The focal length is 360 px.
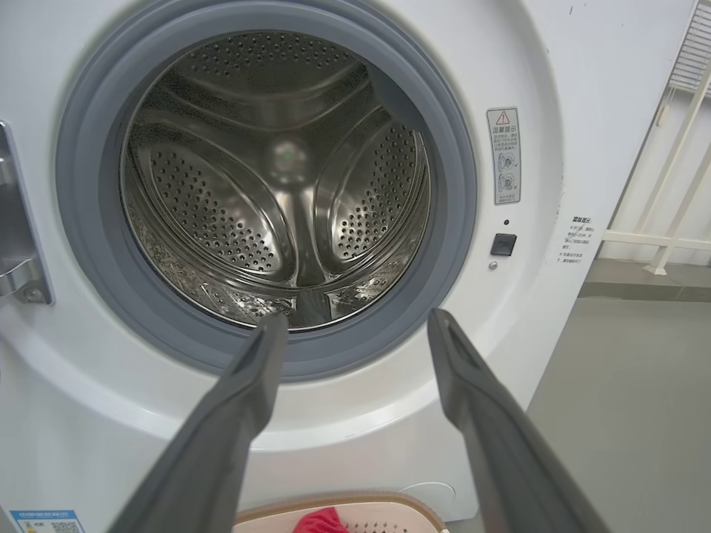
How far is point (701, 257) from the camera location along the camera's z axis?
145.9 centimetres

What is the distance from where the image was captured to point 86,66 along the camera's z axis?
9.60 inches

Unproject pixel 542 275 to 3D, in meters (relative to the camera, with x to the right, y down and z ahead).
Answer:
(0.175, 0.009, 0.327)

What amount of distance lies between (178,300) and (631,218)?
5.233 feet

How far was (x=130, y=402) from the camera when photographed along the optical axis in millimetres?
364

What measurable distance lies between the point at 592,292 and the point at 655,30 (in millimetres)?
1420

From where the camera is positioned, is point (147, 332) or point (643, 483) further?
point (643, 483)

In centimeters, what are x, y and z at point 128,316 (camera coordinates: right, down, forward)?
(-20.2, 4.5, 32.3)

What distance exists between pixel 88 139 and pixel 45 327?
0.173m

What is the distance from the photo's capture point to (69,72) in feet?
0.788

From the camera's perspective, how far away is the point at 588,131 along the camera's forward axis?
0.269 m

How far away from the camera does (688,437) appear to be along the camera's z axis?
2.871ft

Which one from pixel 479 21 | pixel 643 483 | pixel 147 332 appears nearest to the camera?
pixel 479 21

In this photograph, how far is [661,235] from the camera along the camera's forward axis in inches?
53.63

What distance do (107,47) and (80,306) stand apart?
20.8 cm

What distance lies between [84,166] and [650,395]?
1.396 meters

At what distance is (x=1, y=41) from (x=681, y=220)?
71.80 inches

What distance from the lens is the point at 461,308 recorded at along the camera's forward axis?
353mm

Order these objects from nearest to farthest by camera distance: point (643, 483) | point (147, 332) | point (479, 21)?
point (479, 21) → point (147, 332) → point (643, 483)

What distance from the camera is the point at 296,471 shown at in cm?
41.4

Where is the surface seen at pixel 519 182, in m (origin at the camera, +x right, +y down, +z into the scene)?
(0.142, -0.072, 0.305)

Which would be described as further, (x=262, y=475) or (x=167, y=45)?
(x=262, y=475)
